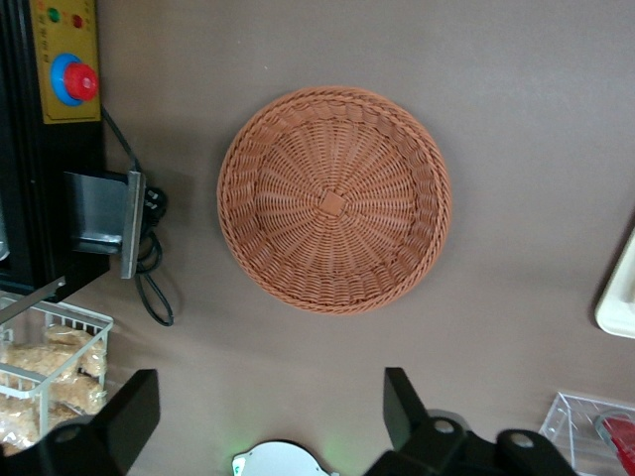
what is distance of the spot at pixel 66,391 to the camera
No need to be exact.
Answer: 26 inches.
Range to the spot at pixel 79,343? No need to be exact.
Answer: 25 inches.
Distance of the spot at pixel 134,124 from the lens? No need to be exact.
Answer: 21 inches.
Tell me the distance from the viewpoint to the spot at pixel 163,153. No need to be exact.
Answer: 21 inches.
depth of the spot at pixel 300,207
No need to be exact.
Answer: 21 inches.
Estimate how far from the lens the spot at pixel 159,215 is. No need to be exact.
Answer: 22 inches.
